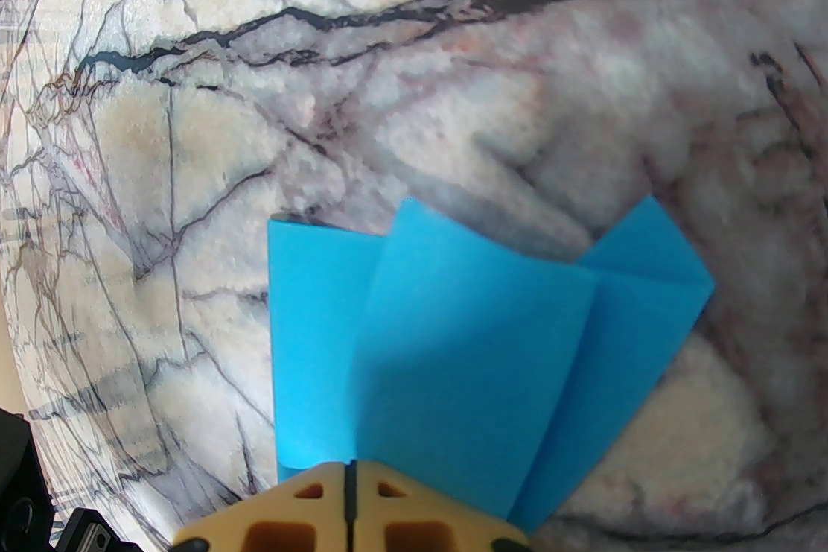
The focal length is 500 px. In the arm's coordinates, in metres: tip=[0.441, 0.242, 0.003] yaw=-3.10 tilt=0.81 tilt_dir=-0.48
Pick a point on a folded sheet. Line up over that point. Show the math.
Folded sheet: at (474, 351)
Going straight down, the gripper lands at: (374, 473)
Gap right in the picture ≈ 0.021 m
Gap up in the picture ≈ 0.033 m
Picture right, in the arm's axes = (cos(yaw), sin(yaw)) = (cos(-3.10), sin(-3.10)) = (-0.999, -0.042)
Picture up, in the arm's axes = (-sin(yaw), cos(yaw)) = (0.042, -0.999)
Move = gap right × picture right + gap up × picture up = 0.021 × (-0.999, -0.042) + 0.033 × (0.042, -0.999) = (-0.020, -0.034) m
Target = tip + move = (0.441, 0.242) + (-0.020, -0.034) = (0.421, 0.208) m
Length of the move = √((-0.020)² + (-0.034)²) = 0.039 m
Lined up to begin with (within 0.02 m)? 0.039 ≥ 0.02, so no
